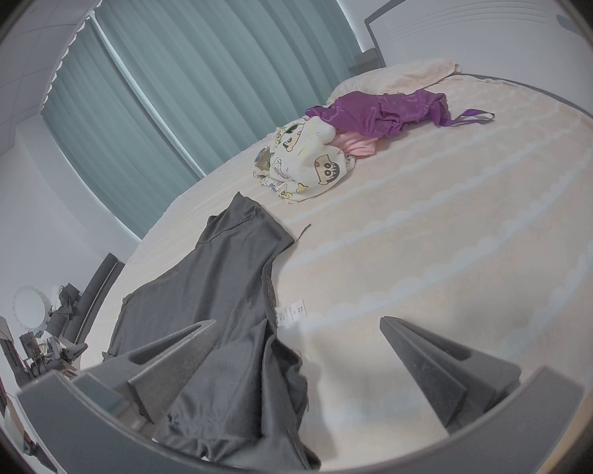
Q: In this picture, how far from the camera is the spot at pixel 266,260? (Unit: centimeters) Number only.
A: 21.9
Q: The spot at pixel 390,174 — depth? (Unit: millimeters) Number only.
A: 229
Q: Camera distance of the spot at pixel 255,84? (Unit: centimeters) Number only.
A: 111.8
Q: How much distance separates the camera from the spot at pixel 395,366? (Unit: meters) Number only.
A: 0.094
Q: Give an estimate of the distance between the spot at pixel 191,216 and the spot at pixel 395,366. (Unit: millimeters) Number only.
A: 723
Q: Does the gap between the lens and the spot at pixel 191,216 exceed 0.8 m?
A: No.
